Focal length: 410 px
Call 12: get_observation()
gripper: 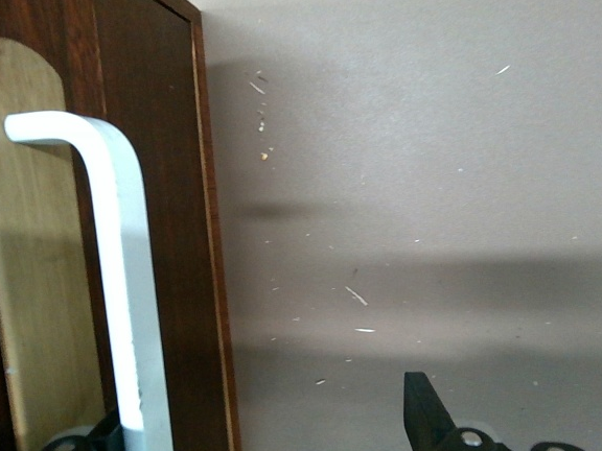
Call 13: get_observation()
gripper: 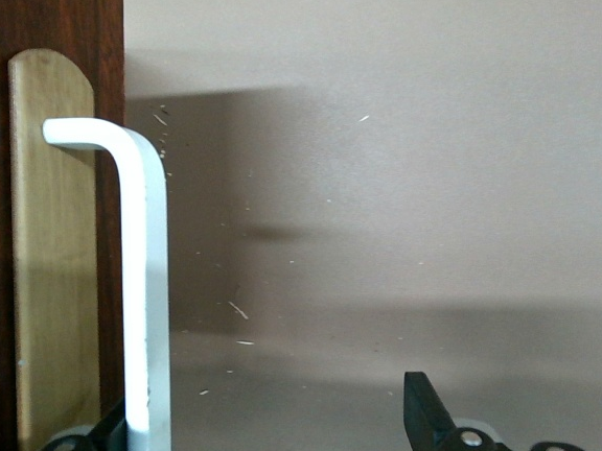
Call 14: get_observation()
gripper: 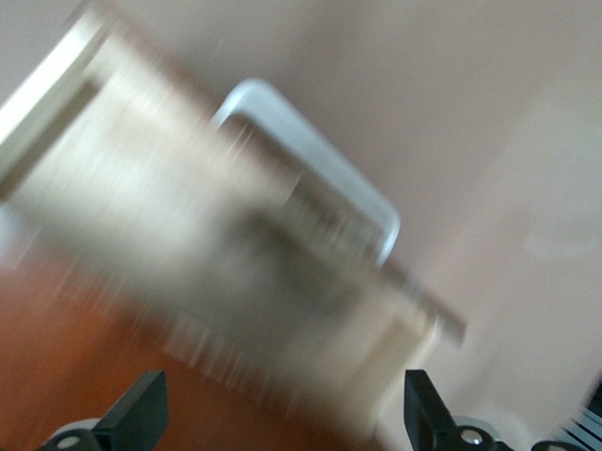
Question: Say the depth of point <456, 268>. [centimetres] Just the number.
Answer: 53

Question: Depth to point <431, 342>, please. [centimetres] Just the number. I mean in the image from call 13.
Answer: 25

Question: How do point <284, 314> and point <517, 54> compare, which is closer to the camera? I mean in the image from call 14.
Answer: point <284, 314>

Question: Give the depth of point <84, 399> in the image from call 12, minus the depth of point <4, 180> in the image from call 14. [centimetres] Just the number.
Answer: -11

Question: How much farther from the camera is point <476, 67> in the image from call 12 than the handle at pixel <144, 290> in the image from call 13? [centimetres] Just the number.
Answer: 10

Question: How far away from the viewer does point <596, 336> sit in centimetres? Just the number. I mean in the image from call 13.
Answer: 23

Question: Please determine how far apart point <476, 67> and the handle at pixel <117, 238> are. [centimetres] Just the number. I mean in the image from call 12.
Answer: 20

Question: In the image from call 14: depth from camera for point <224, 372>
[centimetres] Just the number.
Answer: 23

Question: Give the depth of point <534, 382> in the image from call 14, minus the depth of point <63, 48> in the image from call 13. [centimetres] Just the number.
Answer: 49

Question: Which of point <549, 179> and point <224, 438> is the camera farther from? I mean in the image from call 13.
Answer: point <224, 438>

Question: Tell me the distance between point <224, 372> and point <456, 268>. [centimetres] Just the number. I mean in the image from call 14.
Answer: 39

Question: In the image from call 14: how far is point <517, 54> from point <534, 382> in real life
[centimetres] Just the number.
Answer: 49

